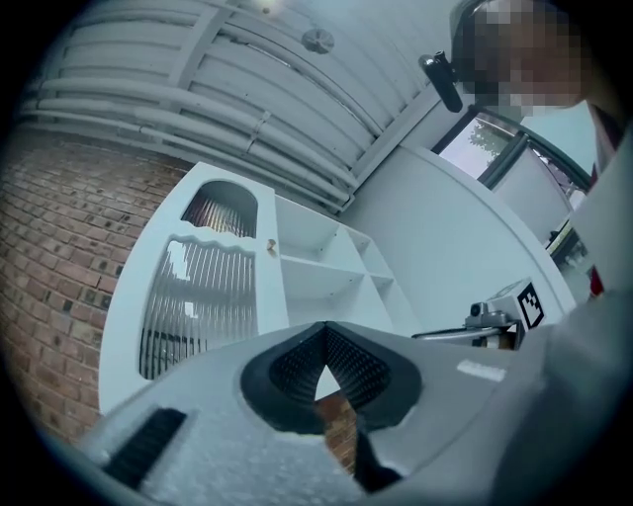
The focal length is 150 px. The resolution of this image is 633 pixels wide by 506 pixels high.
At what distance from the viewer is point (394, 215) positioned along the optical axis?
3.931 ft

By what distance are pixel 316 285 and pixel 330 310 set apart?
0.660 feet

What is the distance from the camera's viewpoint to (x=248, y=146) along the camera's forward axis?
32.46 inches

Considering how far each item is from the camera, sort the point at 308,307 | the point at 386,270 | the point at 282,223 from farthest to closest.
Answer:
the point at 386,270 → the point at 282,223 → the point at 308,307

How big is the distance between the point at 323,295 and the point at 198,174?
2.167ft

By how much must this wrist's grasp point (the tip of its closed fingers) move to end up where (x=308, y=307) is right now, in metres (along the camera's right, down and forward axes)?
(-0.052, 0.194, 0.509)

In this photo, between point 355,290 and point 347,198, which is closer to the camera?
point 355,290

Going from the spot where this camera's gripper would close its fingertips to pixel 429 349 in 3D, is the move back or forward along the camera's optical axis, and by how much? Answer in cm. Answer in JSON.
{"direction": "back", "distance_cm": 5.3}

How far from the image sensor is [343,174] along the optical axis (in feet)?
3.871

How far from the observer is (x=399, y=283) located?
3.492ft

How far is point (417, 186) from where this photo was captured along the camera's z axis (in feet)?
3.453

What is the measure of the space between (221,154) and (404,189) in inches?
57.80

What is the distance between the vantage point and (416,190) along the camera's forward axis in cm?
105.9

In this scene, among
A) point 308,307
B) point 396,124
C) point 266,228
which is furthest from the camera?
point 396,124

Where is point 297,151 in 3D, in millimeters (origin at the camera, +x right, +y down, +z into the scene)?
(-152, -716, 953)

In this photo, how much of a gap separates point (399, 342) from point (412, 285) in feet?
3.721

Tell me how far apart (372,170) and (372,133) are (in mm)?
407

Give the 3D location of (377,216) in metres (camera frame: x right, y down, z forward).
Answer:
(0.557, -0.321, 1.334)

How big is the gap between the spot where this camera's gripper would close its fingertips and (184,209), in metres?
0.380

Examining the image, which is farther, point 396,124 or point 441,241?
point 396,124

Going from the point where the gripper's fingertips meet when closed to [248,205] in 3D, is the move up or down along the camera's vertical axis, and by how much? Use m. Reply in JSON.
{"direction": "up", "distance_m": 0.200}

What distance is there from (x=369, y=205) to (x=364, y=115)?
0.900 m

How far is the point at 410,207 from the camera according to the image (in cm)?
108.7

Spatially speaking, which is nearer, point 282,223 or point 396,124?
point 282,223

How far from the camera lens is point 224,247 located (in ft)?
0.961

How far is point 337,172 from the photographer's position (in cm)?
114.7

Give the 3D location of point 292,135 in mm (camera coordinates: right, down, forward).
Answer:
(-238, -1054, 1155)
